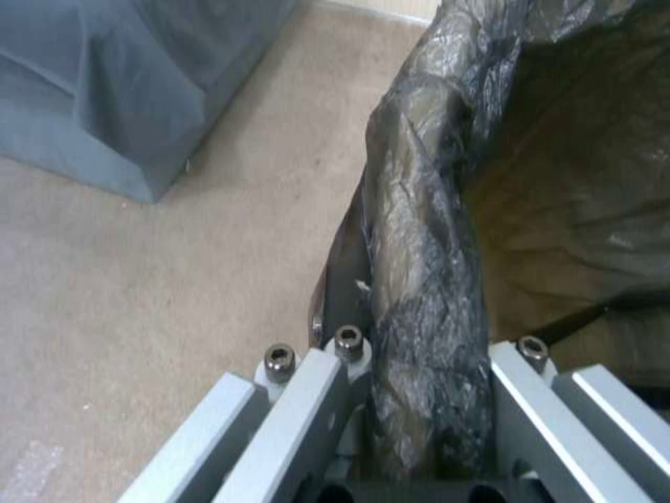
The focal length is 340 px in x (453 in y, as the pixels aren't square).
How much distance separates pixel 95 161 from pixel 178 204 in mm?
145

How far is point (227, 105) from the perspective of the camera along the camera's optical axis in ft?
2.684

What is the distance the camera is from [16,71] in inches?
20.62

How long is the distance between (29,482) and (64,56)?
0.404 metres

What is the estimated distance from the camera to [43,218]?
2.030ft

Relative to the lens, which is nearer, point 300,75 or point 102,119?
point 102,119

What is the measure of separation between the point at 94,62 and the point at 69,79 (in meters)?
0.050

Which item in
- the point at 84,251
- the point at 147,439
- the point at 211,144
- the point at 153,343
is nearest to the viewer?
the point at 147,439

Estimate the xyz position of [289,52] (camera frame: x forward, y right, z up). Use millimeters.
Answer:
(946, -130, 421)

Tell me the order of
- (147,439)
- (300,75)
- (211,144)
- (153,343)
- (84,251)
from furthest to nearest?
(300,75) → (211,144) → (84,251) → (153,343) → (147,439)

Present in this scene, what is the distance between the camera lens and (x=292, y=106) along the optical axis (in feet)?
2.710

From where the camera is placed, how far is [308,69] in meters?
0.910

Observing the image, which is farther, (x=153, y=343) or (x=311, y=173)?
(x=311, y=173)

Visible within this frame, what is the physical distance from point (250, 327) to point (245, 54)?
483mm

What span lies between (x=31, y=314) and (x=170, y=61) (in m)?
0.360

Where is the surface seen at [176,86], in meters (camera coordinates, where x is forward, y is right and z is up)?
(0.525, -0.246, 0.195)

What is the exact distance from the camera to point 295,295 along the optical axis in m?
0.566

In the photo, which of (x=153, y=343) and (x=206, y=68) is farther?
(x=206, y=68)

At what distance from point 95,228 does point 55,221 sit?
76 mm

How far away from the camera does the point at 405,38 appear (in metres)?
1.011

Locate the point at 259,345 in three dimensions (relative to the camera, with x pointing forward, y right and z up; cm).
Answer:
(51.7, -11.5, -10.0)

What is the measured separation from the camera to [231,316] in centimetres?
53.8

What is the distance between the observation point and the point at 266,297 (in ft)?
1.835
